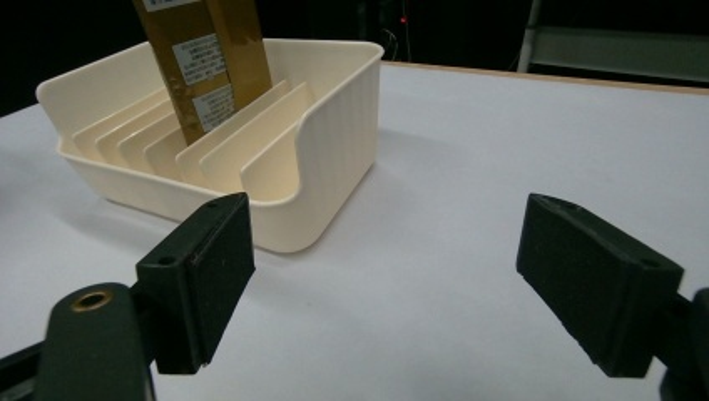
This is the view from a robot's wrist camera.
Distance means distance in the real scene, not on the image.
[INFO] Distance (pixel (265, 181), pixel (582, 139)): 0.264 m.
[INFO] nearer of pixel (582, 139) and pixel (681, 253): Pixel (681, 253).
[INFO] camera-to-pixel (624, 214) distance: 0.232 m.
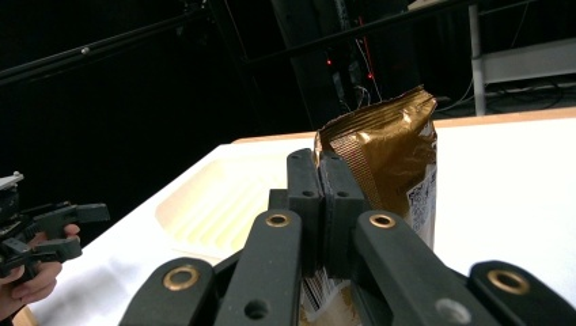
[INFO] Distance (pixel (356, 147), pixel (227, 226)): 0.251 m.
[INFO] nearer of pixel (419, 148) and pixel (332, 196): Pixel (332, 196).
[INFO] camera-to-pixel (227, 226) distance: 0.333 m.
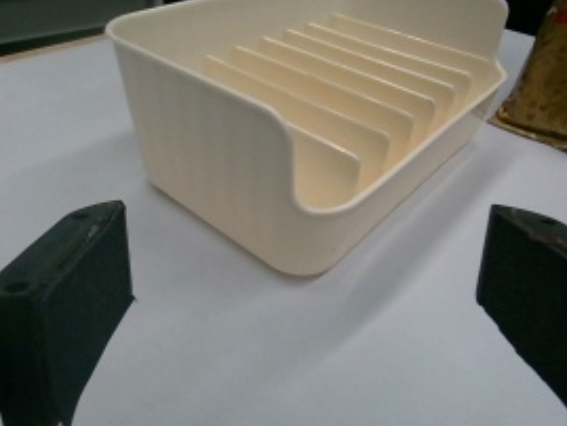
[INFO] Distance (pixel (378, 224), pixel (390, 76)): 0.097 m.
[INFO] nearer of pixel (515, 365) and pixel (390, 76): Pixel (515, 365).
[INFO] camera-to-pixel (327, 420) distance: 0.173 m.
